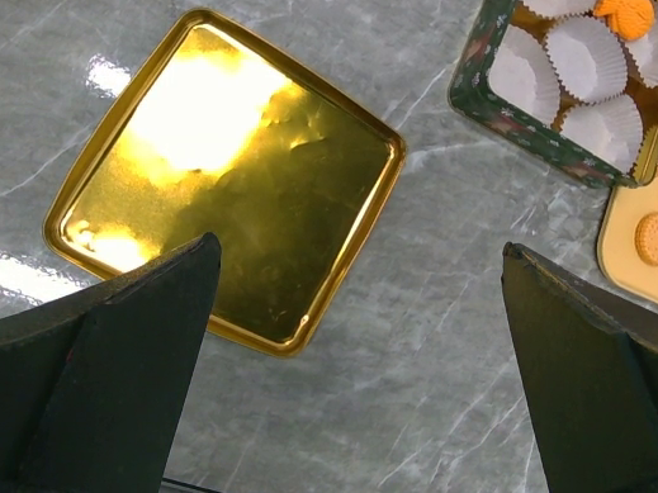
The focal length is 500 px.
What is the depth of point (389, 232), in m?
0.367
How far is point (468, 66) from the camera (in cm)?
36.9
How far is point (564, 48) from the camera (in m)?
0.396
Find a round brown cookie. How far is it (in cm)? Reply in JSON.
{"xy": [657, 240], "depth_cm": 44.3}
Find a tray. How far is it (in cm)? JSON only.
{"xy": [226, 138], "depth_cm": 32.7}
